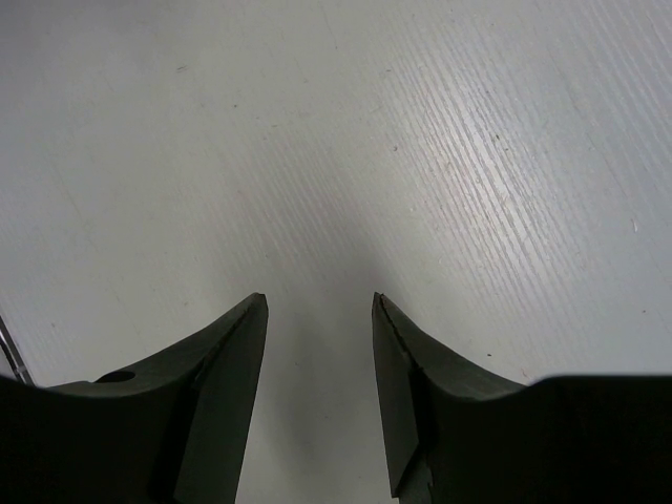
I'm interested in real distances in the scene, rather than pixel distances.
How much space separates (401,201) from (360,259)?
0.131 ft

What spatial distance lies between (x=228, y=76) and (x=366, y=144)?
0.093m

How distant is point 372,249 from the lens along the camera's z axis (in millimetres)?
233

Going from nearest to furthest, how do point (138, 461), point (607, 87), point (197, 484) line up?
point (138, 461)
point (197, 484)
point (607, 87)

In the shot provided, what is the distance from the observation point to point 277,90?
0.777 ft

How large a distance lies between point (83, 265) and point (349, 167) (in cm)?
18.7

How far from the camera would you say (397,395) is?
93 mm

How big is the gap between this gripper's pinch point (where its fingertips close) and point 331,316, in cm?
9.3

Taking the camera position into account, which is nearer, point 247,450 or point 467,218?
point 467,218

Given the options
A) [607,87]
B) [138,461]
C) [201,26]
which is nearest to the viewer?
[138,461]

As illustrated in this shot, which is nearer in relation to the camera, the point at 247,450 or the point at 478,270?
the point at 478,270

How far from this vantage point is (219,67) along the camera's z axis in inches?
9.54

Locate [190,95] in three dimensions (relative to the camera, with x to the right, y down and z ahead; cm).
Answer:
(-8.8, -9.9, 24.7)

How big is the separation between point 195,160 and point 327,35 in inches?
4.16

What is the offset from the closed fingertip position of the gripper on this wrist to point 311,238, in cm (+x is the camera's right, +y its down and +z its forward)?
(-0.8, -2.8, 9.0)

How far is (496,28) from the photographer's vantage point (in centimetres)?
21.2

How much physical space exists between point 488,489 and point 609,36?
23.9 centimetres

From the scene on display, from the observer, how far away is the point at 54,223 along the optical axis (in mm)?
272

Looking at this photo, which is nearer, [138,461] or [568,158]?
[138,461]

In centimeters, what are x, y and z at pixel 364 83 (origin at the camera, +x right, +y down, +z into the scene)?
(1.6, -9.7, 22.7)

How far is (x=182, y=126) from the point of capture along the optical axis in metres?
0.249

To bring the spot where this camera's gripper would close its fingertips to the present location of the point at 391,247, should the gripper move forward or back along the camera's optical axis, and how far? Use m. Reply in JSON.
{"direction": "forward", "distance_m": 0.082}

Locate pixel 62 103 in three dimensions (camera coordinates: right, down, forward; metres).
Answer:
(-0.178, -0.101, 0.264)

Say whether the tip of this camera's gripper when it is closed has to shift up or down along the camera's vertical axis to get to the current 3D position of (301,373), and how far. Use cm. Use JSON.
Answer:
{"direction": "down", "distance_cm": 5.2}

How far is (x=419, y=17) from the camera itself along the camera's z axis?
0.219 m

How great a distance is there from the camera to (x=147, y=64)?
0.251 m

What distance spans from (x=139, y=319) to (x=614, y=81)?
303 mm
